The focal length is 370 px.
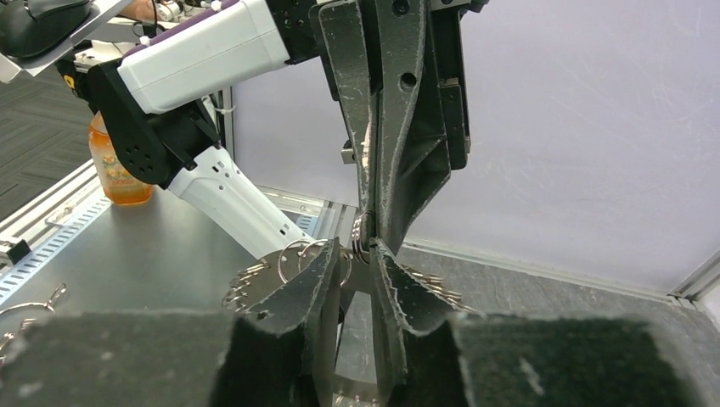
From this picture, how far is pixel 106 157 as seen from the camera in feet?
1.990

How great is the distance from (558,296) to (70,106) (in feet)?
9.804

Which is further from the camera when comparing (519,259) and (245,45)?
(519,259)

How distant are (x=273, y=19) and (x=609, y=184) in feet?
2.197

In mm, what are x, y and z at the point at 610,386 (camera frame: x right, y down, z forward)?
(21, 15, 30)

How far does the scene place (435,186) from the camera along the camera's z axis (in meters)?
0.204

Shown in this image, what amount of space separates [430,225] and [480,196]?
124 mm

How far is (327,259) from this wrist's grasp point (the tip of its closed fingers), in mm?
31

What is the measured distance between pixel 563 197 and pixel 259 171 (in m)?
0.607

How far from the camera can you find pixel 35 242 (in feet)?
1.912

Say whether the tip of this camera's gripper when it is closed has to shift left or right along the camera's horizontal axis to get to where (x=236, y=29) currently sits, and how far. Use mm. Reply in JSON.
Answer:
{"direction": "left", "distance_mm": 92}

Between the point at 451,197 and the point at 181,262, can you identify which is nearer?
the point at 181,262

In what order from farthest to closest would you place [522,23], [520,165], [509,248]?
[509,248] → [520,165] → [522,23]

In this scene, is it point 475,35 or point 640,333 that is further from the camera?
point 475,35

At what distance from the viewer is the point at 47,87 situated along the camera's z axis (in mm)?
2546

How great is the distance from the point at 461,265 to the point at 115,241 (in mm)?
617

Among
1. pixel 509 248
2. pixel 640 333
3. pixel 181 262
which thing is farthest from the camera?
pixel 509 248

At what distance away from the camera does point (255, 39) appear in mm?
279

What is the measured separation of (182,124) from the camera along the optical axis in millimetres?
387

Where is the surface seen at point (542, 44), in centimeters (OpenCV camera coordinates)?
(27.7, -24.1, 54.6)

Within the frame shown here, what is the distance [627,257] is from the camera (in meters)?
0.764

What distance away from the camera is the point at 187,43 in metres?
0.299

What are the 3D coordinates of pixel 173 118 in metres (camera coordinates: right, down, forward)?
(-0.192, -0.090, 0.380)

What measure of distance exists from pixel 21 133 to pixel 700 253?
9.933 ft

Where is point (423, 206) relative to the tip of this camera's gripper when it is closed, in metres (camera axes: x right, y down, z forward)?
(0.036, -0.016, 0.045)

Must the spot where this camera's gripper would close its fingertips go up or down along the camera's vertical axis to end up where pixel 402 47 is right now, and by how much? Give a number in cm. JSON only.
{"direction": "up", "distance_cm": 8.8}

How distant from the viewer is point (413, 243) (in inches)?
29.48
